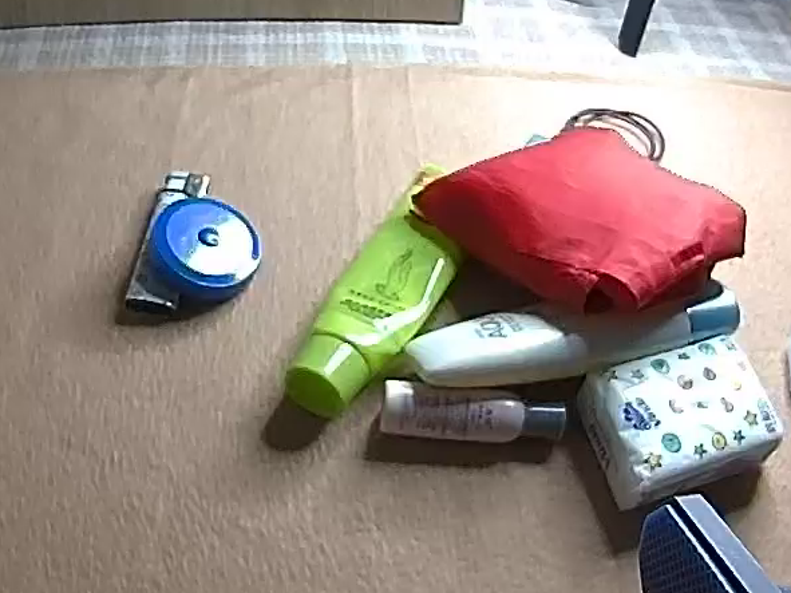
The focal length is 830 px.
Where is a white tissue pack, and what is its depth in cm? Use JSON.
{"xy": [672, 422], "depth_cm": 28.4}
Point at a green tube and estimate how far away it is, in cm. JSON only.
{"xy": [404, 271], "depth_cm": 35.5}
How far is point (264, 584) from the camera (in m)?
0.274
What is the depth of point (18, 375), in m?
0.330
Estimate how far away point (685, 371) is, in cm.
29.8
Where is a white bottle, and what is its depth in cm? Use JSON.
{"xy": [412, 410], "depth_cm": 30.2}
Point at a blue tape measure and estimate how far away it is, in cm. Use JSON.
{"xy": [204, 246], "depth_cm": 35.4}
